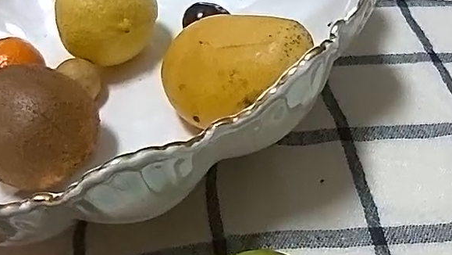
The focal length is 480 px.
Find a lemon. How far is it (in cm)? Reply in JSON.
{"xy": [104, 5], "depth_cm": 21.5}
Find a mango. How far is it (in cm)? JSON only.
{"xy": [216, 66], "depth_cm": 17.8}
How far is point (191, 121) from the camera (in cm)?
19.7
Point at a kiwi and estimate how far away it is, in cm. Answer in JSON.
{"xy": [30, 122], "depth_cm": 17.5}
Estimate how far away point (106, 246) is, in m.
0.192
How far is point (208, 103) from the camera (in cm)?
18.3
